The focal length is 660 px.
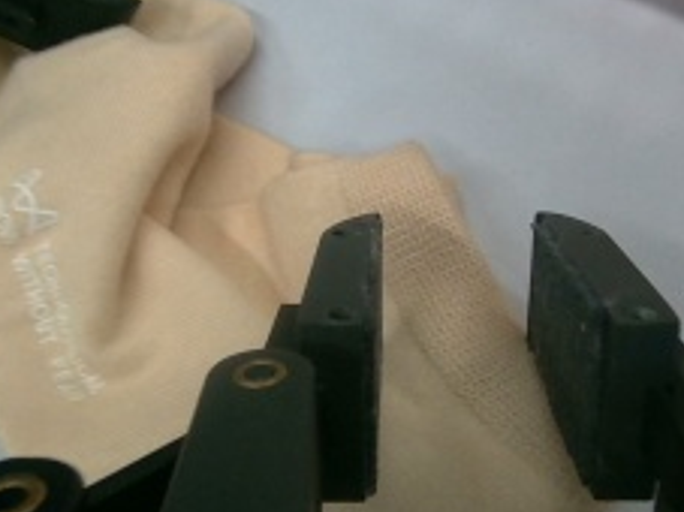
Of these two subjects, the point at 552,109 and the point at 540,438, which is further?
the point at 552,109

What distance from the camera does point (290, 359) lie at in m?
0.071

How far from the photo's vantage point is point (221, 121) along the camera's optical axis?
0.155m

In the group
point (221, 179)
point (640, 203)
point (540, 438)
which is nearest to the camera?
point (540, 438)

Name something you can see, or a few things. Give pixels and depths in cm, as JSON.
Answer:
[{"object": "sock", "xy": [40, 176], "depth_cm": 12.9}]

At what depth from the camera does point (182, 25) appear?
164 mm

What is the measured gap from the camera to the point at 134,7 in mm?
161

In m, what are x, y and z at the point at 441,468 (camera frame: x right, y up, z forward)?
(0.014, -0.029, 0.090)

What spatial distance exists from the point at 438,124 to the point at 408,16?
1.27 inches

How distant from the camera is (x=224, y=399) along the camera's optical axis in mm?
65

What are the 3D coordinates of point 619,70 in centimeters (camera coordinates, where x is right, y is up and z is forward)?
(6.0, 4.0, 13.5)

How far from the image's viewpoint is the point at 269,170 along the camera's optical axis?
14.6cm

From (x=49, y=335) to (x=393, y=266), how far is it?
0.183 feet

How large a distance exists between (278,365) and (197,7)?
0.408ft

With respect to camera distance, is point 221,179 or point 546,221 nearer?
point 546,221

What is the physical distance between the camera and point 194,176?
0.149 metres

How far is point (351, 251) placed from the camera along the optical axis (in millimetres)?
88

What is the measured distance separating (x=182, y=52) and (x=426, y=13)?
0.057 m
